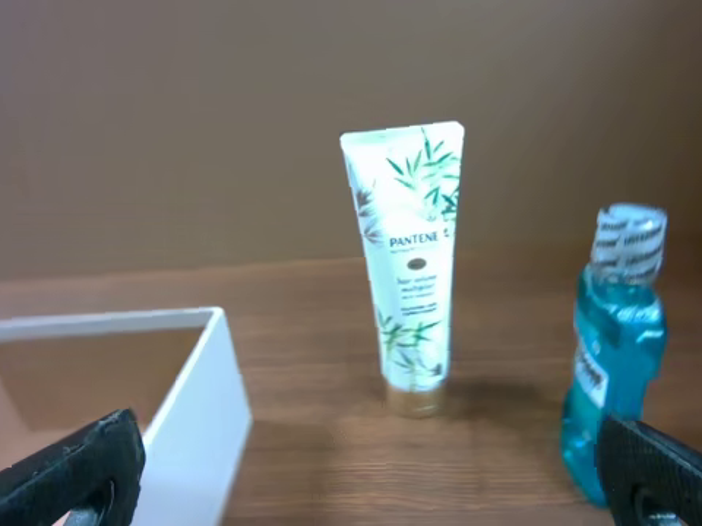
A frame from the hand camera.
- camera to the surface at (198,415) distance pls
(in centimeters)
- About 27.9 cm from the camera.
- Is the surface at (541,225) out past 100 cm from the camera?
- No
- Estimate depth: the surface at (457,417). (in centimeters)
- It's 35.3 cm away.
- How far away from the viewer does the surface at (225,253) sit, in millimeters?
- I'd estimate 655 mm.
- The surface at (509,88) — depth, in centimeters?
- Close to 53.6 cm.
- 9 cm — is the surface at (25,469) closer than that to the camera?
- Yes
